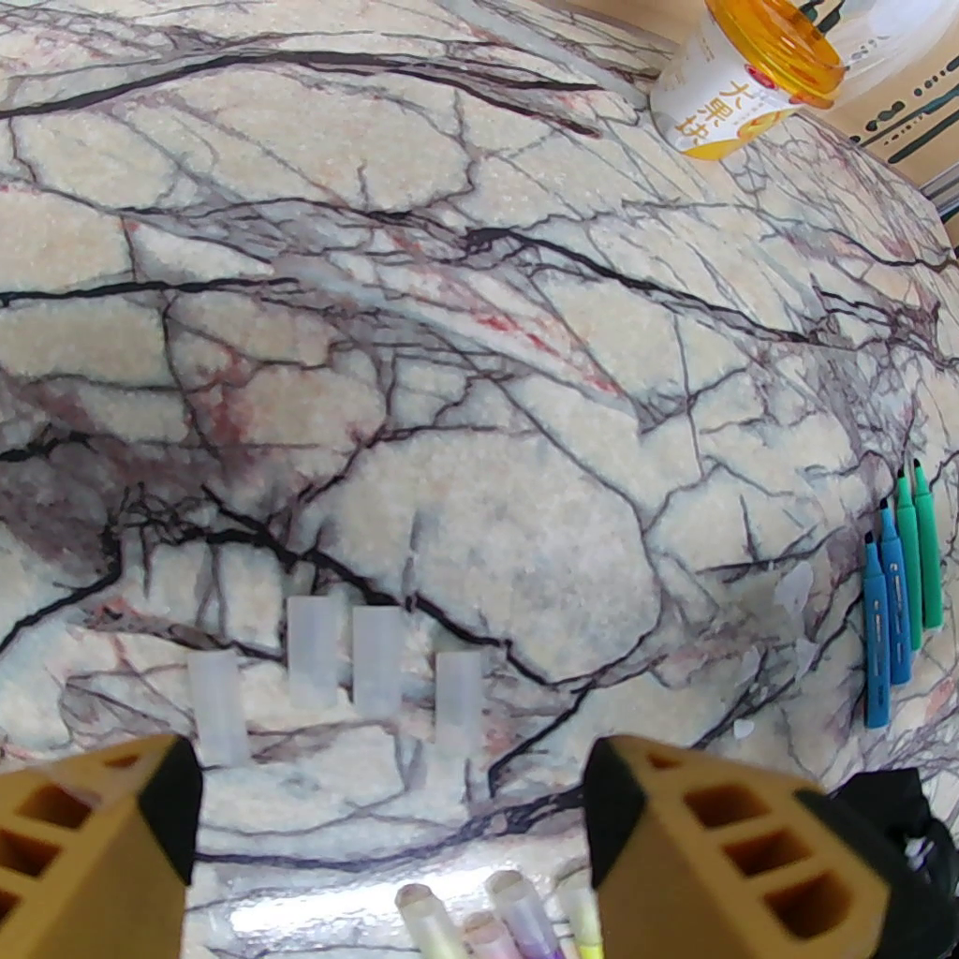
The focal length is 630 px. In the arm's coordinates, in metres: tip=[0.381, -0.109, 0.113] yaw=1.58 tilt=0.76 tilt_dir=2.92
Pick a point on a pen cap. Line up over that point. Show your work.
Pen cap: at (513, 897)
Spot straight below the gripper: (293, 685)
Offset right in the image ≈ 0.079 m
Offset up in the image ≈ -0.090 m
Image right, in the arm's axes = (cos(yaw), sin(yaw)) = (cos(1.58), sin(1.58)) = (-0.009, 1.000)
Image up, in the arm's axes = (-sin(yaw), cos(yaw)) = (-1.000, -0.009)
Move = offset right × image right + offset up × image up = 0.079 × (-0.009, 1.000) + (-0.090) × (-1.000, -0.009) = (0.089, 0.080) m
New position = tip + move = (0.381, -0.109) + (0.089, 0.080) = (0.470, -0.029) m
Distance to move = √(0.089² + 0.080²) = 0.120 m
Lined up before moving (within 0.02 m)? 0.120 ≥ 0.02, so no
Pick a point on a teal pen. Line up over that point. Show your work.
Teal pen: at (892, 551)
Spot straight below the gripper: (293, 685)
Offset right in the image ≈ 0.336 m
Offset up in the image ≈ 0.037 m
Image right, in the arm's axes = (cos(yaw), sin(yaw)) = (cos(1.58), sin(1.58)) = (-0.009, 1.000)
Image up, in the arm's axes = (-sin(yaw), cos(yaw)) = (-1.000, -0.009)
Move = offset right × image right + offset up × image up = 0.336 × (-0.009, 1.000) + 0.037 × (-1.000, -0.009) = (-0.040, 0.336) m
New position = tip + move = (0.381, -0.109) + (-0.040, 0.336) = (0.341, 0.227) m
Distance to move = √((-0.040)² + 0.336²) = 0.338 m
Lined up before moving (within 0.02 m)? 0.338 ≥ 0.02, so no
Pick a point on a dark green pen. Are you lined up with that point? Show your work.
Dark green pen: at (905, 514)
Spot straight below the gripper: (293, 685)
Offset right in the image ≈ 0.365 m
Offset up in the image ≈ 0.060 m
Image right, in the arm's axes = (cos(yaw), sin(yaw)) = (cos(1.58), sin(1.58)) = (-0.009, 1.000)
Image up, in the arm's axes = (-sin(yaw), cos(yaw)) = (-1.000, -0.009)
Move = offset right × image right + offset up × image up = 0.365 × (-0.009, 1.000) + 0.060 × (-1.000, -0.009) = (-0.063, 0.364) m
New position = tip + move = (0.381, -0.109) + (-0.063, 0.364) = (0.318, 0.255) m
Distance to move = √((-0.063)² + 0.364²) = 0.369 m
Lined up (within 0.02 m)? 0.369 ≥ 0.02, so no
